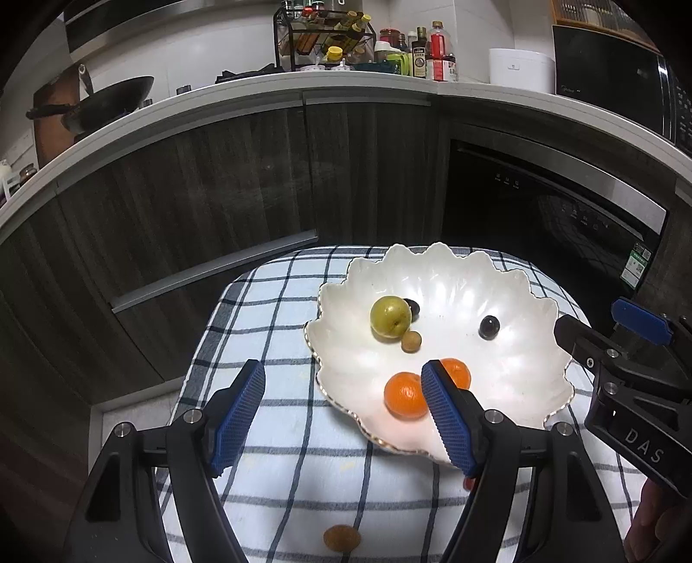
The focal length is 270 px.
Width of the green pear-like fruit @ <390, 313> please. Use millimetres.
Maybe 47 mm.
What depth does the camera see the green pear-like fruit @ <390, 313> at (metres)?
Somewhere near 0.286 m.
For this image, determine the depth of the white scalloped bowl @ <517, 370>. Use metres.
Somewhere near 0.249 m.
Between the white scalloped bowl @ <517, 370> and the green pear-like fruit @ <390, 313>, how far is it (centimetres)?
I'd say 16.7 cm.
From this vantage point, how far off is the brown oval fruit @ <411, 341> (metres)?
I'd estimate 0.282 m.
